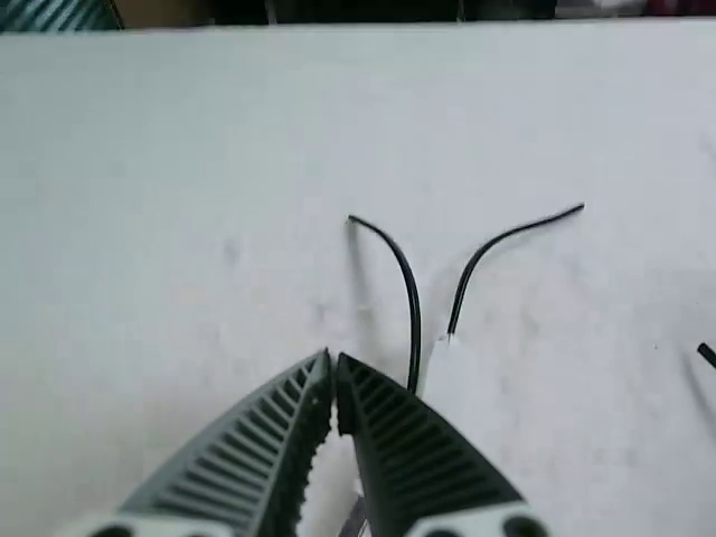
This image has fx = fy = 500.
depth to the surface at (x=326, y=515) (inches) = 7.2
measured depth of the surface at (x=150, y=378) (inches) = 8.6
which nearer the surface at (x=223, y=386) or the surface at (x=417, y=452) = surface at (x=417, y=452)
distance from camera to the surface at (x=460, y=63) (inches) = 14.2
